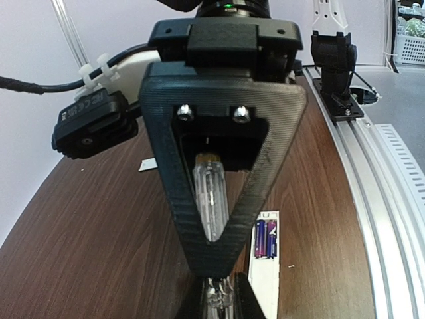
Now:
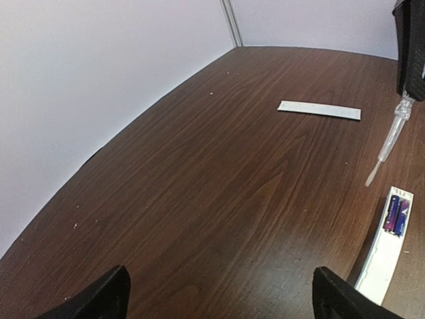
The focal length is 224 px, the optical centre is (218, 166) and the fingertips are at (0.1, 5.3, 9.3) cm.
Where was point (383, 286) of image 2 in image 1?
[271, 311]
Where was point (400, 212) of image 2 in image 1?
[268, 234]
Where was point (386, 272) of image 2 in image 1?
[270, 297]
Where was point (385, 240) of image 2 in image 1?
[259, 267]
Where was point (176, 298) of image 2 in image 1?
out of view
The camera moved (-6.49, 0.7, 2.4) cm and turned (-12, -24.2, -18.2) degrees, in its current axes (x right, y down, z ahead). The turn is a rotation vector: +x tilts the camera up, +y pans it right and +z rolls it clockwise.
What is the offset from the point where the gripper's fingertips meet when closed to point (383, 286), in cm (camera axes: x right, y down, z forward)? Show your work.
Match in image 1: (271, 311)
Lens distortion: too large to triangulate
Depth ≈ 13.8 cm
Right of the camera ≈ 14.4 cm
Down from the camera ≈ 10.5 cm
Offset = (right, down, depth) − fingertips = (14.4, 10.5, 13.8) − (0.1, 5.3, 9.3) = (14.3, 5.2, 4.5) cm
If I closed now, would that point be between the fingertips? no
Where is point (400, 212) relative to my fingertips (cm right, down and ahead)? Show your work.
Match in image 1: (268, 234)
Lens distortion: too large to triangulate
Depth ≈ 17.6 cm
Right of the camera ≈ 18.9 cm
Down from the camera ≈ 4.8 cm
Offset = (right, down, depth) − fingertips = (18.9, 4.8, 17.6) − (0.1, 5.3, 9.3) = (18.8, -0.5, 8.3) cm
If I closed now, would that point be between the fingertips? no
